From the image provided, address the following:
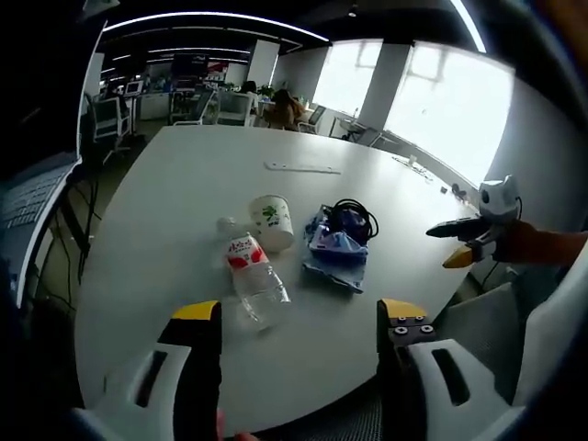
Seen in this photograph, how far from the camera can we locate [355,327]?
23.4 centimetres

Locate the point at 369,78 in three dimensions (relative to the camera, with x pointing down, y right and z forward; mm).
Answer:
(-2595, 1292, 2713)

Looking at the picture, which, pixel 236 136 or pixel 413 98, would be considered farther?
pixel 413 98

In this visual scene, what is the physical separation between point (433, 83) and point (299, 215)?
10.001ft

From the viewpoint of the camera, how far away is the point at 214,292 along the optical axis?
0.742 feet

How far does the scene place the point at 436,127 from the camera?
1.957m

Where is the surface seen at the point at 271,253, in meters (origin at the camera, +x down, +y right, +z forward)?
(0.056, -0.047, 0.313)

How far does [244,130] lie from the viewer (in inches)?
36.59

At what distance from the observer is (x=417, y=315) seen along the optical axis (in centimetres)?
7.1

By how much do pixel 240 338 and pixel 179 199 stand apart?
1.012 ft

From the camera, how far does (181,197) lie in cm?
36.0

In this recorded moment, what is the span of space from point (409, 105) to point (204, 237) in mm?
3181

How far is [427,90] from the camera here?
187.7cm

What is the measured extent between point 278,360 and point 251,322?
0.059 m

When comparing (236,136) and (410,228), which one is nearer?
(410,228)

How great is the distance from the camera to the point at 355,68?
290.5 cm

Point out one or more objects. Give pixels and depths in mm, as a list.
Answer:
- plastic bottle [252, 278]: 210 mm
- white table [184, 202]: 353 mm

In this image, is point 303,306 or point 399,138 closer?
point 303,306
